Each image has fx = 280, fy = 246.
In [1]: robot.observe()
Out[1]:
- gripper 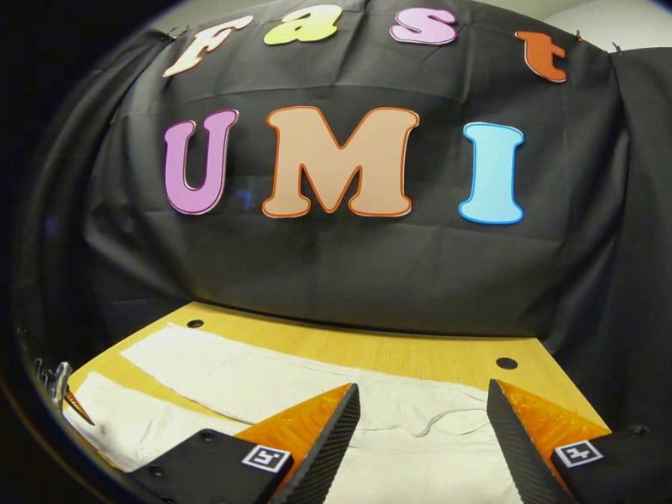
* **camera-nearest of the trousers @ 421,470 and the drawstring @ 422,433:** The trousers
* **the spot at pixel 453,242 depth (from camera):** 58.1 cm
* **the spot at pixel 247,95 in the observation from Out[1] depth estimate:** 60.0 cm
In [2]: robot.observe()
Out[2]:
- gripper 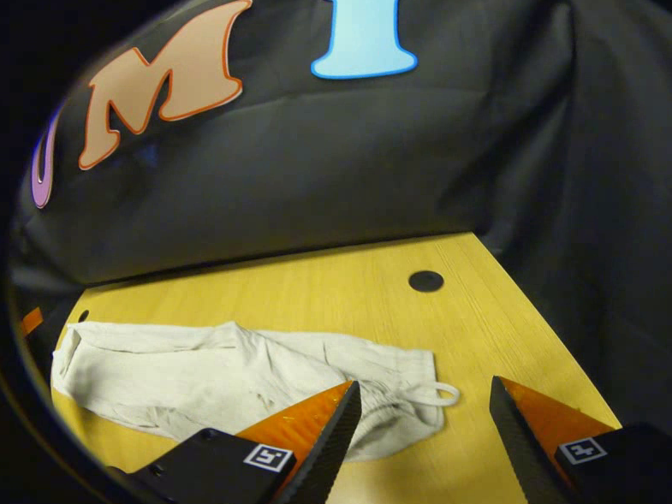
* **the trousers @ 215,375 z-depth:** 28.6 cm
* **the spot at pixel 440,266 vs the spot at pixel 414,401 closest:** The spot at pixel 414,401
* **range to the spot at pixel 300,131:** 38.1 cm
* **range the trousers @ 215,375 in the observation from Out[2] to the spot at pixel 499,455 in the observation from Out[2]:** 32.7 cm
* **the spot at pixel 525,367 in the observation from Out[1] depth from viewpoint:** 45.2 cm
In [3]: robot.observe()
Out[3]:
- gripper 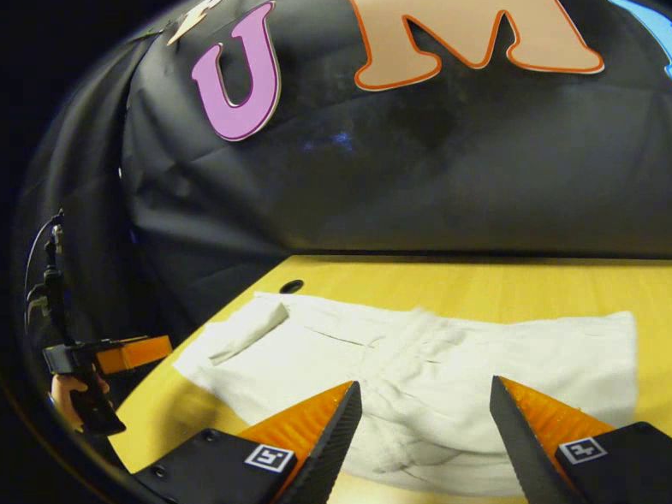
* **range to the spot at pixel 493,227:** 39.7 cm
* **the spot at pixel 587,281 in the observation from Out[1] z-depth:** 52.3 cm
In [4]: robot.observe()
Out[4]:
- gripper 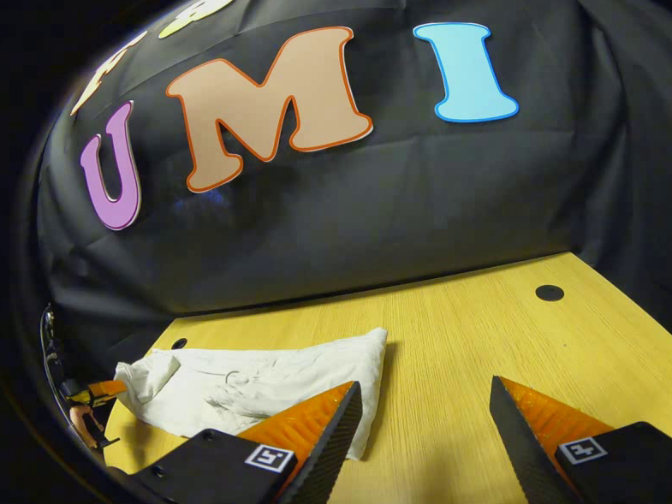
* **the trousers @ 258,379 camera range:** 36.4 cm
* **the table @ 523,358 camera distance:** 27.5 cm
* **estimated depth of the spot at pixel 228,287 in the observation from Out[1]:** 74.4 cm
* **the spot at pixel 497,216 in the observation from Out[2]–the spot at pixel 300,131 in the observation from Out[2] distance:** 43.3 cm
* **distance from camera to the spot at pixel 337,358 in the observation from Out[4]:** 34.7 cm
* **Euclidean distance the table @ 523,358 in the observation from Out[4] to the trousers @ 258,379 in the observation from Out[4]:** 38.6 cm
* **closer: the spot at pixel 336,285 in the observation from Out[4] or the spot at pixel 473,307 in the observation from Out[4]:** The spot at pixel 473,307 in the observation from Out[4]
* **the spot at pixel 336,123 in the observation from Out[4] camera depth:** 46.3 cm
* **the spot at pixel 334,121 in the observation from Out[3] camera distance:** 42.7 cm
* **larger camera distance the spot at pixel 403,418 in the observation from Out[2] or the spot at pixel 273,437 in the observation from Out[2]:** The spot at pixel 403,418 in the observation from Out[2]
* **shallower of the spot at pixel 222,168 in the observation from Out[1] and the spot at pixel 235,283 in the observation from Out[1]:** The spot at pixel 222,168 in the observation from Out[1]
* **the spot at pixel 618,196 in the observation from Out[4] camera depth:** 35.2 cm
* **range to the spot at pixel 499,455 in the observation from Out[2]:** 14.9 cm
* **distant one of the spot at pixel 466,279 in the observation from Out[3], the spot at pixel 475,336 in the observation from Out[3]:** The spot at pixel 466,279 in the observation from Out[3]
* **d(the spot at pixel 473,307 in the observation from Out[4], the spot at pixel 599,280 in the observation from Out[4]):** 26.5 cm
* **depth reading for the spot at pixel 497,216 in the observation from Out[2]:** 50.1 cm
